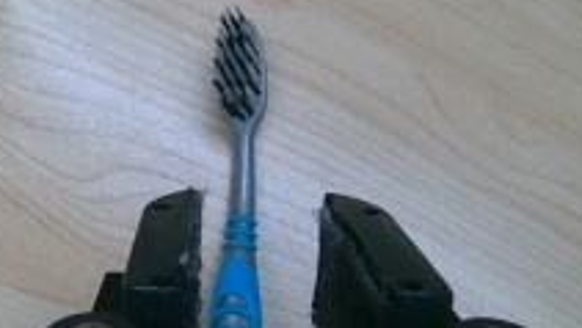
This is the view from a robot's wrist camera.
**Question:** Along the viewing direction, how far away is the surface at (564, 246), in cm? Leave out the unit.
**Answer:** 17.7

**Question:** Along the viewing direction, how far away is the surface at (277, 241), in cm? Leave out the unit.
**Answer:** 15.9

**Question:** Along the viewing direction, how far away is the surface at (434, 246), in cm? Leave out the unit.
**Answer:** 16.8

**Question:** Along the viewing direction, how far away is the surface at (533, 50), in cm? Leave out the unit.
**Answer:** 20.0

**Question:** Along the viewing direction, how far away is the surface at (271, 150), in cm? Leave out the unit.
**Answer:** 16.8

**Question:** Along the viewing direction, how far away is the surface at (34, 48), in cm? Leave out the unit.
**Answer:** 16.3

